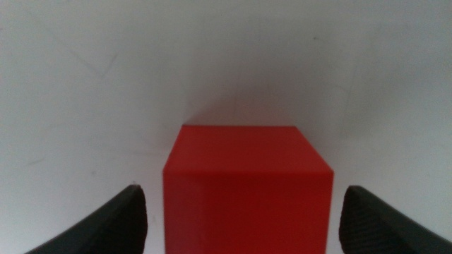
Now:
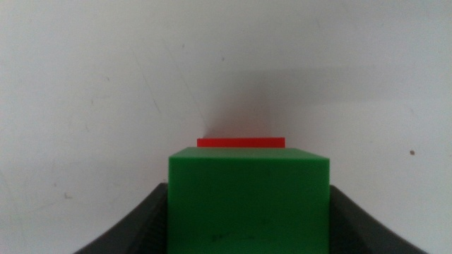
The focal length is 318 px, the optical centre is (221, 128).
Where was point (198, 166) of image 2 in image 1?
moved
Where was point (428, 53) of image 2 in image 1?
out of view
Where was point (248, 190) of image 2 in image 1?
moved
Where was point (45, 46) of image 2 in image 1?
out of view
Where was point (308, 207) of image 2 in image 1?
moved
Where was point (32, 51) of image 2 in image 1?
out of view
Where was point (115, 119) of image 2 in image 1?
out of view
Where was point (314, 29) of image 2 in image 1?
out of view
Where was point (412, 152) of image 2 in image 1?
out of view
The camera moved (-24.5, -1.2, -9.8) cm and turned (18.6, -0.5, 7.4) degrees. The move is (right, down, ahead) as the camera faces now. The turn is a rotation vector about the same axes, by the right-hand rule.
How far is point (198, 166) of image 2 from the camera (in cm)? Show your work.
Same point in image 1: it moved, so can't triangulate
Depth ≈ 9.8 cm
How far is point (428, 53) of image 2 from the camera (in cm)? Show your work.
Same point in image 1: out of view, so can't triangulate
Depth ≈ 22.6 cm
